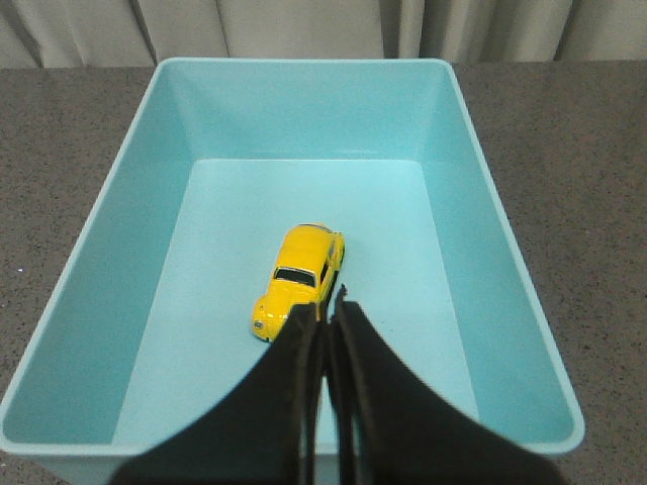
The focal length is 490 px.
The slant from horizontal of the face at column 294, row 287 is 25 deg.
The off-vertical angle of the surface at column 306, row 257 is 87 deg.
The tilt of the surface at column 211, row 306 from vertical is 89 deg.
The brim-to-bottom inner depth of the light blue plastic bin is 10.2 centimeters.
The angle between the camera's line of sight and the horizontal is 48 deg.
